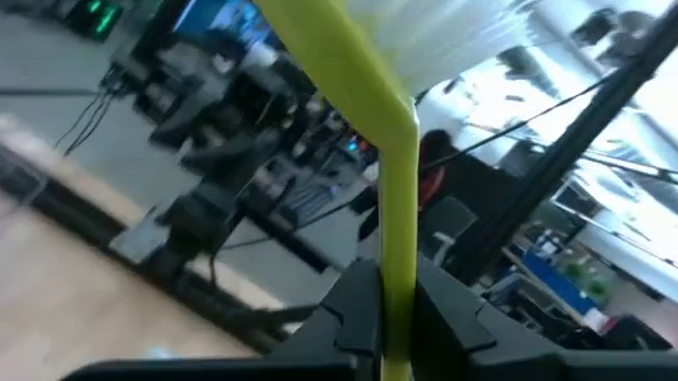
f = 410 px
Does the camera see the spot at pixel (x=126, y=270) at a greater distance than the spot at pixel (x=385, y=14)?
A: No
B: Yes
B

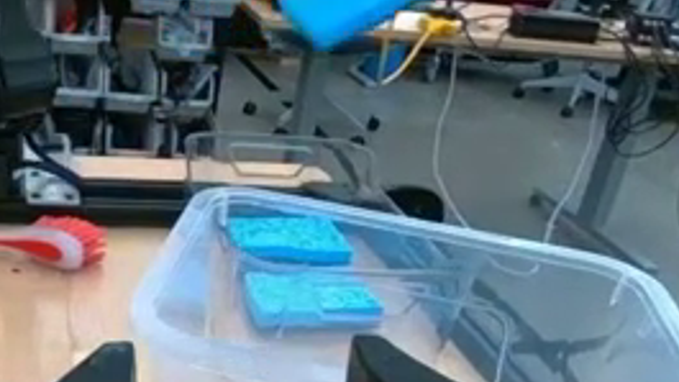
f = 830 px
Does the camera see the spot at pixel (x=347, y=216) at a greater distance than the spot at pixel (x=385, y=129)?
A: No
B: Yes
A

